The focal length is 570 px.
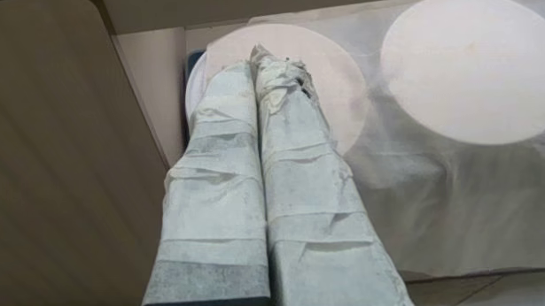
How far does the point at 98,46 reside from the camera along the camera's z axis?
1.396 ft

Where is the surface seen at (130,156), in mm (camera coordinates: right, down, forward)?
(-148, 3, 579)

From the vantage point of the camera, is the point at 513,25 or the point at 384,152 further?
the point at 513,25

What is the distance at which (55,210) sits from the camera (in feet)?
2.212

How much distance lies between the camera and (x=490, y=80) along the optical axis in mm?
780

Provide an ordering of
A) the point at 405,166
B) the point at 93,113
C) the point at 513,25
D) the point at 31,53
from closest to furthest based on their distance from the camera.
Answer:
1. the point at 31,53
2. the point at 93,113
3. the point at 405,166
4. the point at 513,25

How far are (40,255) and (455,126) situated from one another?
0.597m

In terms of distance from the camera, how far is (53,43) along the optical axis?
416 mm

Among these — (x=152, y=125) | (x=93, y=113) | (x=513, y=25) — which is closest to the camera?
(x=93, y=113)

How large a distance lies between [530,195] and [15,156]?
0.650 meters

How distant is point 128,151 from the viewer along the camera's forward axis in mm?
571

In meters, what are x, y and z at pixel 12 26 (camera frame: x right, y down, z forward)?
(-0.191, -0.093, 0.393)

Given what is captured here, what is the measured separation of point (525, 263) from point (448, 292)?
0.184 metres

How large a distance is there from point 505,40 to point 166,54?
0.471 metres

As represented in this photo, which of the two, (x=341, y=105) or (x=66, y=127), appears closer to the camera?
(x=66, y=127)

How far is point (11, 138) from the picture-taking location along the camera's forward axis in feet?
1.721

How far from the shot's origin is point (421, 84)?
0.783m

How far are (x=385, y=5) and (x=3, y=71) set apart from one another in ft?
1.944

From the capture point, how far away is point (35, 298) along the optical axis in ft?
3.144

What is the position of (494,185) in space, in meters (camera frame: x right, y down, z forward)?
(0.287, 0.041, 0.781)

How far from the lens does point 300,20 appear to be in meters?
0.854

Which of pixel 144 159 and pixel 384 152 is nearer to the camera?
pixel 144 159

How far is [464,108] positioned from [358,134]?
141mm
